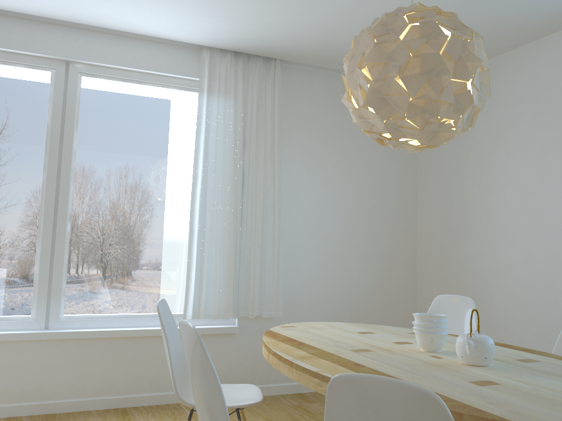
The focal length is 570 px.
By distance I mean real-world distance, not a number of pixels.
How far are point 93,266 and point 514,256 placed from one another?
120 inches

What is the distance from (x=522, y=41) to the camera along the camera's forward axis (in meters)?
4.03

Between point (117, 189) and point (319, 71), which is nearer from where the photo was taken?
point (117, 189)

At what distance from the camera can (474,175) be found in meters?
4.54

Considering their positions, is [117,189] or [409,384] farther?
[117,189]

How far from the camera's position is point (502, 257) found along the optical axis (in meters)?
4.22

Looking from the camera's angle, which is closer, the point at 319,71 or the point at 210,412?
the point at 210,412

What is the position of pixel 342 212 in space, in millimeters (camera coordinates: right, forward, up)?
(535, 4897, -16)

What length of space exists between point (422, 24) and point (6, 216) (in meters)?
3.11

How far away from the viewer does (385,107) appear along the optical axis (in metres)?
2.26

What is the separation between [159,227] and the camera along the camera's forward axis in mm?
4366

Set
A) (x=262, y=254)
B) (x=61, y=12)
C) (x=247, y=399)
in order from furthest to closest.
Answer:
(x=262, y=254) → (x=61, y=12) → (x=247, y=399)

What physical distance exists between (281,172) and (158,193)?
1.02 meters

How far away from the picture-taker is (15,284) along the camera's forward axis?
3.97 m

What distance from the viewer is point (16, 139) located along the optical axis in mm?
4001

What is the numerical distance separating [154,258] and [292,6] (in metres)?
2.10

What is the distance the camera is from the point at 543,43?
394cm

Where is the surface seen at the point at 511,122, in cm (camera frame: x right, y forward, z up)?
(173, 419, 66)

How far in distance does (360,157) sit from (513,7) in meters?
1.88

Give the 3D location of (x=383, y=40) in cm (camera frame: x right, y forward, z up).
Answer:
(41, 224, 68)

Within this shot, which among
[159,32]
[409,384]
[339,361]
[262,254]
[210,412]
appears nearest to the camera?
[409,384]

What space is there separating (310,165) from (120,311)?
190 cm

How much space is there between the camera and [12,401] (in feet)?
12.6
